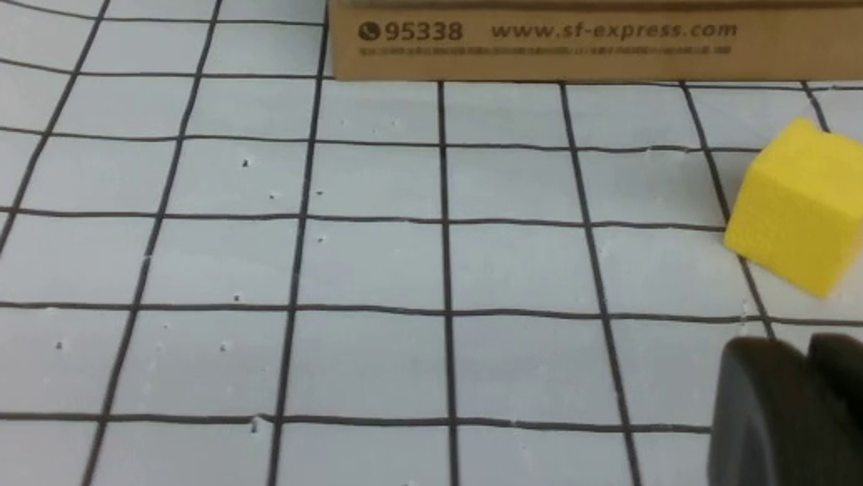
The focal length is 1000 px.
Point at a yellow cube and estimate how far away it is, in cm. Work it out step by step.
Position in the image: (812, 204)
Edge pixels: (775, 271), (842, 137)
Apparent size = √((842 - 775)² + (271 - 137)²) = 150 px
Physical size ≈ 4.9 cm
Depth = focal length · physical size / apparent size = 1000 · 4.9 / 150 = 32.7 cm
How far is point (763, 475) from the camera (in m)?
0.09
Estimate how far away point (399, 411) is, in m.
0.29
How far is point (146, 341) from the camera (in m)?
0.31
